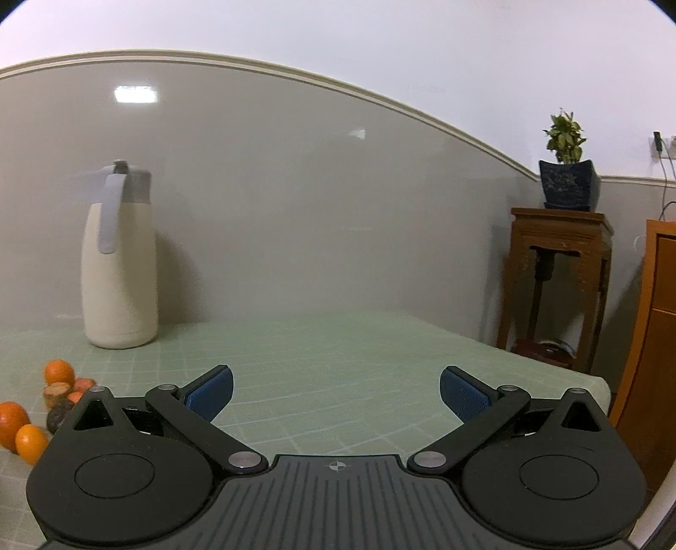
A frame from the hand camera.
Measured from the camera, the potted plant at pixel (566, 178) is 75.0 centimetres away.
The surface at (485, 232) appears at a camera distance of 96.7 centimetres.
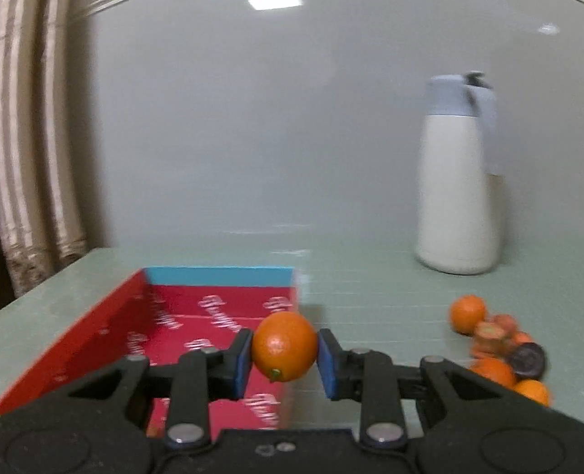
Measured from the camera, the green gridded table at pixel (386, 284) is 40.9 centimetres away.
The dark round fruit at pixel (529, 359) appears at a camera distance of 20.2 centimetres.
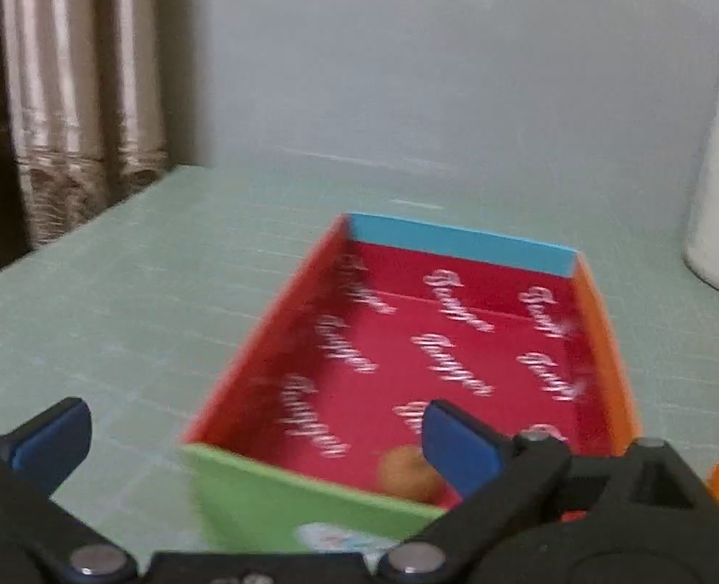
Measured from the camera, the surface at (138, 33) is 55.0 centimetres away.
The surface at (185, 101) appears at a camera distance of 66.6 centimetres.
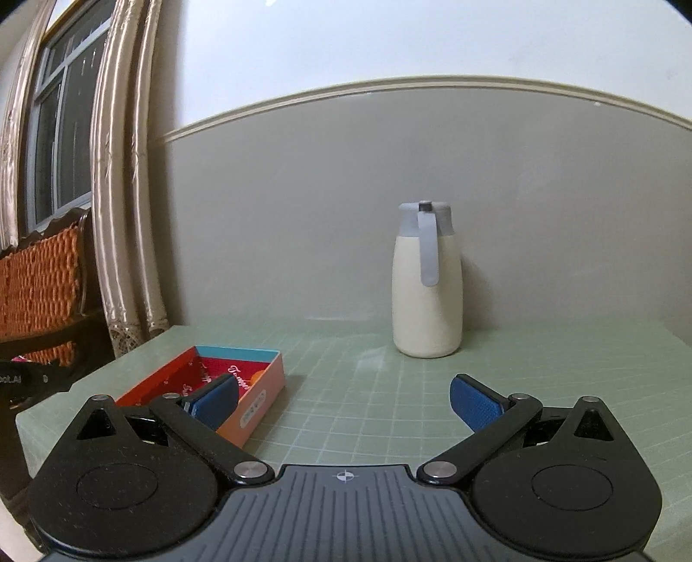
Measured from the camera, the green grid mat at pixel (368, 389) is 47.2 centimetres away.
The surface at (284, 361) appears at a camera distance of 58.5 centimetres.
